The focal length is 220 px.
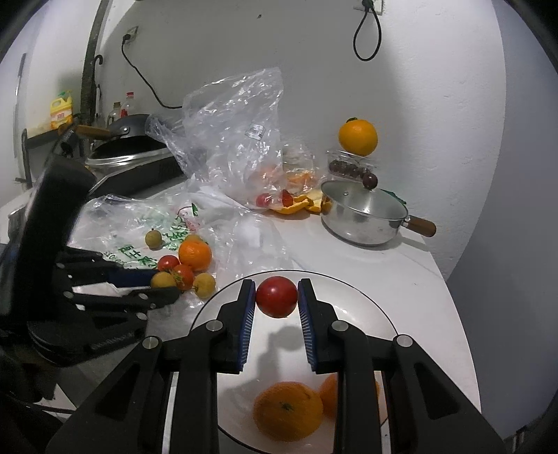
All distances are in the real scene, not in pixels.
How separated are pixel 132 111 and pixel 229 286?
0.855 meters

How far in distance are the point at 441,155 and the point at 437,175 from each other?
0.066m

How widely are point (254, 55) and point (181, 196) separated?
521 mm

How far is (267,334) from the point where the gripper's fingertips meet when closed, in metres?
0.074

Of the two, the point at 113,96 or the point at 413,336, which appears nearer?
the point at 413,336

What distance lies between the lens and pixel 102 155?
36.6 centimetres

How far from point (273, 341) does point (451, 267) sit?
2.581 ft

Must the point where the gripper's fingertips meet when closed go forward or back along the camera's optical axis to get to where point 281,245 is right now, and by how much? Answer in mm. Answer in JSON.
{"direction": "forward", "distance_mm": 120}

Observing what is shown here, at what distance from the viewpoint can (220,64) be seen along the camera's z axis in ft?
1.740

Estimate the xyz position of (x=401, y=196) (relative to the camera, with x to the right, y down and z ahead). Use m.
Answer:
(0.383, -0.095, 0.566)

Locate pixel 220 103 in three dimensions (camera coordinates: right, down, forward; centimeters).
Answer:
(-9.6, -21.9, 32.3)

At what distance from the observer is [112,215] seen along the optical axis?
0.915ft

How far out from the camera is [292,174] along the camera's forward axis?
44.3cm

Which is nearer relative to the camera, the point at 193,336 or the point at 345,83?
the point at 193,336

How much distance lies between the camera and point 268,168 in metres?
0.371

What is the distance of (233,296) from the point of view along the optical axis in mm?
187

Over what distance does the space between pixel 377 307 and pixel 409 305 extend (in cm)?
9.0

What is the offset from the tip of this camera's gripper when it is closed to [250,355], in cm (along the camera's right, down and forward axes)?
(-2.1, 6.8, 2.5)

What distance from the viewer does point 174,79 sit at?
1.920 feet

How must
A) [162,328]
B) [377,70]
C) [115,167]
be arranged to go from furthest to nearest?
[377,70] > [115,167] > [162,328]

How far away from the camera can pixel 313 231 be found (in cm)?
36.3

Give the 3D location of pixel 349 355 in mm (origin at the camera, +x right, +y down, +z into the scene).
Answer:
(25, 43, 60)

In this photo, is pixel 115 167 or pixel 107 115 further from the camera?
pixel 107 115

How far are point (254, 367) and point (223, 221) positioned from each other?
19.8cm

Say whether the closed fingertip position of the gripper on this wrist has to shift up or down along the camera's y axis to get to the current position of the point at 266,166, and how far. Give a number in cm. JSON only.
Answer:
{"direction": "up", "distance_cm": 14.6}

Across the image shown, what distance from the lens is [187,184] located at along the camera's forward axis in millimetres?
297

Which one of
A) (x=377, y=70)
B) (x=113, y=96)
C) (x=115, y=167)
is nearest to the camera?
(x=115, y=167)
